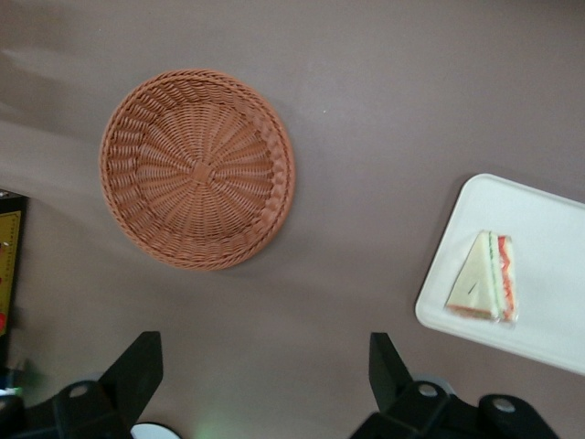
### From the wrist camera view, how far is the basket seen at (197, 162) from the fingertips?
449 millimetres

